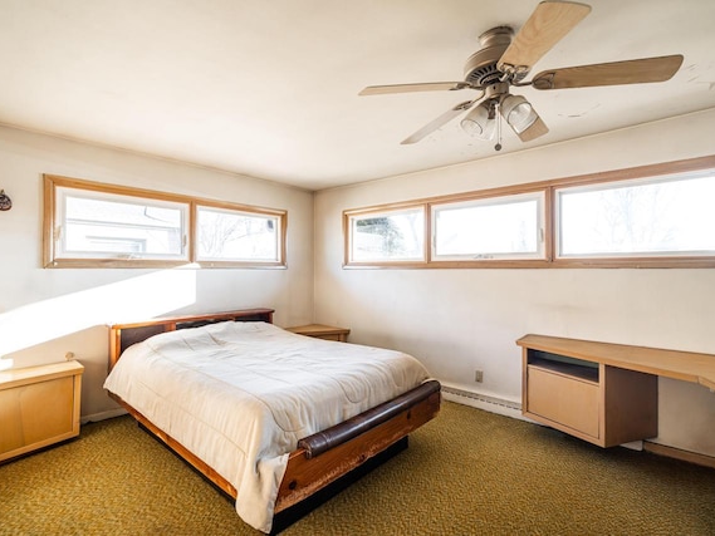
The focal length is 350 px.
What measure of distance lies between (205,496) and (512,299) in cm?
280

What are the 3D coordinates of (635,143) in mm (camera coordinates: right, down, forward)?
(2078, -934, 2673)

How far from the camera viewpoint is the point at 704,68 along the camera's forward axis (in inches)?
76.0

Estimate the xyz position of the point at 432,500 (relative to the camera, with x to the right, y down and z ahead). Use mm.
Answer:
(430, 1339, 2014)

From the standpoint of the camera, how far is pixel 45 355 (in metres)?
2.68

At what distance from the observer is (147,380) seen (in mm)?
2410

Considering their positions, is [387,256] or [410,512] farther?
[387,256]

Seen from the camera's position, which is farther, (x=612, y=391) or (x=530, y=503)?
(x=612, y=391)

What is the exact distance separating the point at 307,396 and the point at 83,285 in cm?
233

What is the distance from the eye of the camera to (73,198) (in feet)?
9.48

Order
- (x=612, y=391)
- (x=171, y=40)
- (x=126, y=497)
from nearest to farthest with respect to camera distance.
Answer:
(x=171, y=40) → (x=126, y=497) → (x=612, y=391)

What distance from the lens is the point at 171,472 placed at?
2225 millimetres

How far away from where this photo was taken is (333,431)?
1.87 metres

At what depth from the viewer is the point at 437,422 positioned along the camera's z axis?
121 inches

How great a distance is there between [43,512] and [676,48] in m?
4.04

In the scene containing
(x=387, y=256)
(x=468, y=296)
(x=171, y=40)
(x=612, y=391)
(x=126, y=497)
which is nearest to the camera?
(x=171, y=40)

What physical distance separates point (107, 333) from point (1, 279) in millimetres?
821

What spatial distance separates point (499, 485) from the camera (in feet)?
7.11

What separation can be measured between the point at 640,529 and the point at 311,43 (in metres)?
2.95

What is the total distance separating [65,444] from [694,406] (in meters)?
4.49

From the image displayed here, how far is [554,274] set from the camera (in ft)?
9.87

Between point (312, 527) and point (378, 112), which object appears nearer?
point (312, 527)

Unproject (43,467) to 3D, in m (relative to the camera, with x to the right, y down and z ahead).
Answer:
(-2.08, 1.32, 2.23)
